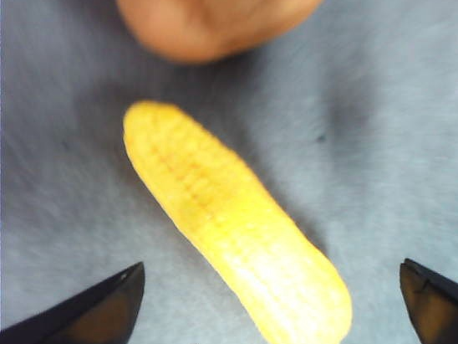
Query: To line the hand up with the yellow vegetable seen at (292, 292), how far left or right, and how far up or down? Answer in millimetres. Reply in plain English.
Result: To aim the arm at the yellow vegetable, jog it 8 millimeters to the right and 21 millimeters down.
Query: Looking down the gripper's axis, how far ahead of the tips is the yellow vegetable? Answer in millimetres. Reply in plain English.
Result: The remaining forward travel before the fingers are even with the yellow vegetable is 19 millimeters.
